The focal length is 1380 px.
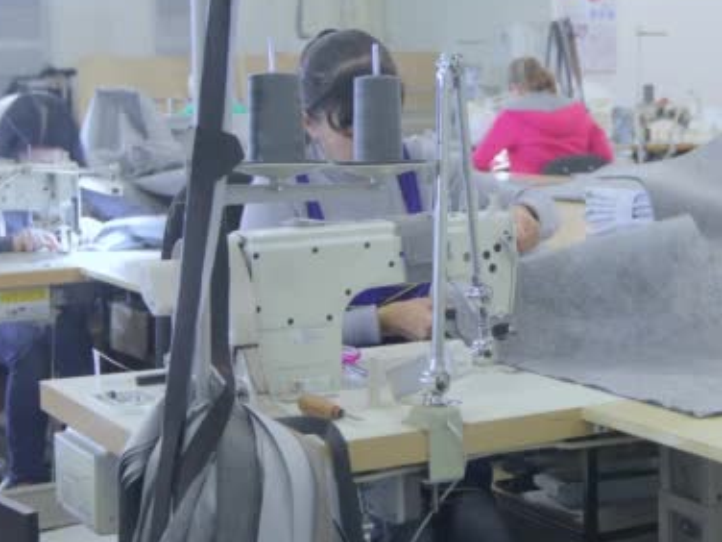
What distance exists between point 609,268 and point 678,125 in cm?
565

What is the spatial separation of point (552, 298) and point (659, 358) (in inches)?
7.6

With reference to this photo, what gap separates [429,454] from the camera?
62.4 inches

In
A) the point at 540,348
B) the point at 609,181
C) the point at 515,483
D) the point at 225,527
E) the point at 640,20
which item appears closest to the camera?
the point at 225,527

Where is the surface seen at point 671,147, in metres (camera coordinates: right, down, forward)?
(1.56, -0.62, 6.89)

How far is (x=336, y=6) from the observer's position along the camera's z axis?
9113mm

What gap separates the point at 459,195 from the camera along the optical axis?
1976mm

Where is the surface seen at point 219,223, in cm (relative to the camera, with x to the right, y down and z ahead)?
(-14, -5, 138)

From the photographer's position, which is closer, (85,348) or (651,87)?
(85,348)

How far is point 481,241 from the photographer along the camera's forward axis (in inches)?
73.3

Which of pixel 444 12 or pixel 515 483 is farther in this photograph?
pixel 444 12

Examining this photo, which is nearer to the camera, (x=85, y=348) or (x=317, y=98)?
(x=317, y=98)

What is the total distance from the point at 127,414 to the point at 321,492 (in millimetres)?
435

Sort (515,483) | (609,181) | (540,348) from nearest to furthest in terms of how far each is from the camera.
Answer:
(540,348), (609,181), (515,483)

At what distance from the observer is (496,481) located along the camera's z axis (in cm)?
319

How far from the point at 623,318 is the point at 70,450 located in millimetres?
790

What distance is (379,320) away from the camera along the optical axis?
2.20 metres

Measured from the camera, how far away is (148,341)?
12.3 ft

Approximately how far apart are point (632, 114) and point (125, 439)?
19.8ft

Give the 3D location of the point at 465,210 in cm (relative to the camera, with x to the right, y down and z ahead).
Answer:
(14, -8, 188)

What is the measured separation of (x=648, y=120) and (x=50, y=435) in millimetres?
4262

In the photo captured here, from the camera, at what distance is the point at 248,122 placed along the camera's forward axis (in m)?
1.68

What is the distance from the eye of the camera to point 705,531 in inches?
69.2
